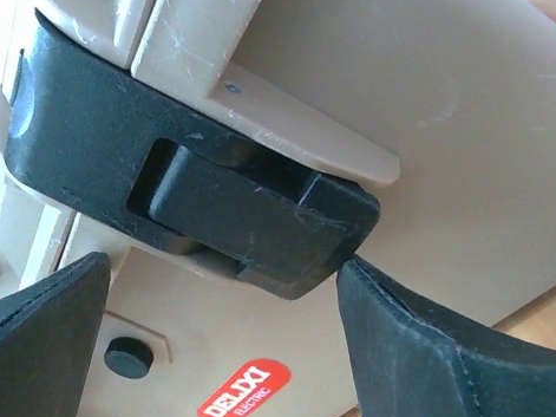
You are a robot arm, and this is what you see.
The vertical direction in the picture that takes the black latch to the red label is down.
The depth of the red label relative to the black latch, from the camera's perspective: farther.
